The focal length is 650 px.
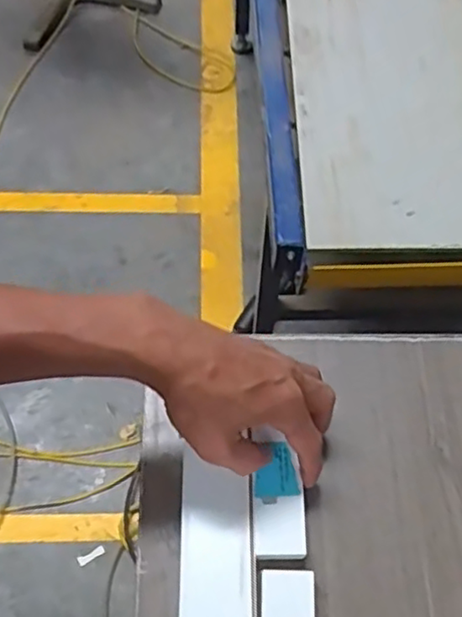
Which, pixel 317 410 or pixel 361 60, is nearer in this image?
pixel 317 410

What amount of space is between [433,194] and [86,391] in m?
0.869

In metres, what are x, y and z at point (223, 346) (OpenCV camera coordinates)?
(-0.004, 0.025, 0.379)

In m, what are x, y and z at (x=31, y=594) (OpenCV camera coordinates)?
(-0.401, 0.578, 1.246)

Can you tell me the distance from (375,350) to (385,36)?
82.3cm

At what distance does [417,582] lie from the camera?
42.2 cm

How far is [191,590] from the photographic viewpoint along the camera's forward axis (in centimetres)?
40.1

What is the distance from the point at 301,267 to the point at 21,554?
0.836m

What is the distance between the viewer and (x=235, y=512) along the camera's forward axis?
16.78 inches

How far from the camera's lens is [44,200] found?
178.7 centimetres

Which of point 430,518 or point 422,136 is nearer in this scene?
point 430,518

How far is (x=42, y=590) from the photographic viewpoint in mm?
1252

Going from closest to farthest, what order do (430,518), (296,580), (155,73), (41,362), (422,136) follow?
(41,362) < (296,580) < (430,518) < (422,136) < (155,73)

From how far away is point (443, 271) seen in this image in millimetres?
960

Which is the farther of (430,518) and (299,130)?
(299,130)

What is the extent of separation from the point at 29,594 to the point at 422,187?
1048mm

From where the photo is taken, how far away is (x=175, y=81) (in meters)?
2.063

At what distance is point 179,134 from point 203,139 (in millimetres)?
69

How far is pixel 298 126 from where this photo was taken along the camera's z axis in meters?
1.073

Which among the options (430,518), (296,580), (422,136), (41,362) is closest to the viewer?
(41,362)

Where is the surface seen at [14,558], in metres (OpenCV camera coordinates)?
(-0.444, 0.517, 1.285)

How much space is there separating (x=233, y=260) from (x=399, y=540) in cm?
128.7

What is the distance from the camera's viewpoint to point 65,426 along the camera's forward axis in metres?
1.459
